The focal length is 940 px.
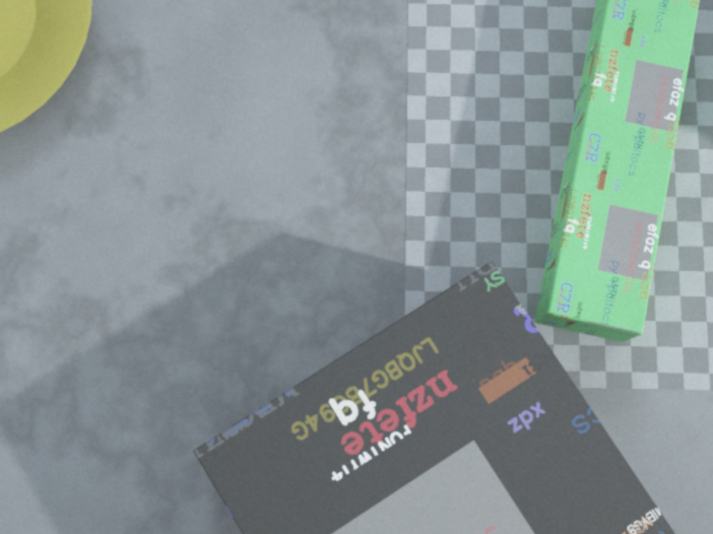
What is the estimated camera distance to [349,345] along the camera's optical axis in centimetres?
47.3

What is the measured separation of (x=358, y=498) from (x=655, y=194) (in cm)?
20.3

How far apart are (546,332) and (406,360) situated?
0.097 metres

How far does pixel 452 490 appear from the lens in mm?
403

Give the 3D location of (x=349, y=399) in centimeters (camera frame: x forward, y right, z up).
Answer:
(41.0, -0.3, -5.8)

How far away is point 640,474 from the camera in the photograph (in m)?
0.461

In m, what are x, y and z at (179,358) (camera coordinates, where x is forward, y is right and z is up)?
(0.472, -0.089, -0.046)

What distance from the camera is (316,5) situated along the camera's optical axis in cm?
50.8

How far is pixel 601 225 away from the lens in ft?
1.471

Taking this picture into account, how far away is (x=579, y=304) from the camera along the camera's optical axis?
44.1 cm

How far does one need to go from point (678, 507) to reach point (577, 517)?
0.285 feet

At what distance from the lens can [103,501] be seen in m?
0.459

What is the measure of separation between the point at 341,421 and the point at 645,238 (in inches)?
6.71

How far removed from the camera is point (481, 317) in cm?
41.7

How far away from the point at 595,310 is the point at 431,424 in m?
0.099

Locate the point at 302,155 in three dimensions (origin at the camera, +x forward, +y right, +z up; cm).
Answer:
(49.2, -2.8, 5.8)

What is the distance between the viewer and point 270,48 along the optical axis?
1.651ft

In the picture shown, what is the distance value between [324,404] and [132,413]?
114mm
